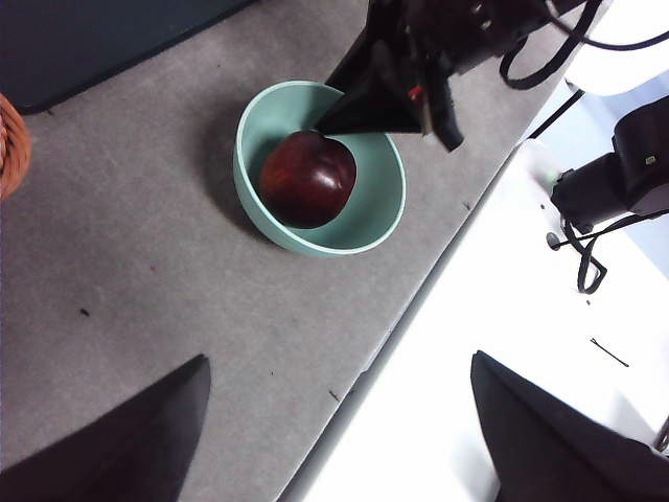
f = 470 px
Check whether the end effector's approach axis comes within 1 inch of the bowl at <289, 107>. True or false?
False.
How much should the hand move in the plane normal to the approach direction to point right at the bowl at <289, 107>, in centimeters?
The sideways and vertical offset from the gripper's axis to the bowl at <289, 107> is 3.8 centimeters left and 5.0 centimeters up.
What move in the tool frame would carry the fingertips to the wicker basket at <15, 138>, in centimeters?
It's 14.7 centimeters left, 4.4 centimeters up and 11.1 centimeters forward in the gripper's frame.
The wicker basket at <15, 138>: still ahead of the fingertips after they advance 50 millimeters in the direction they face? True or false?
True.
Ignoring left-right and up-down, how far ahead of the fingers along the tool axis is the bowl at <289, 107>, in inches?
That'd be 9.4 inches.
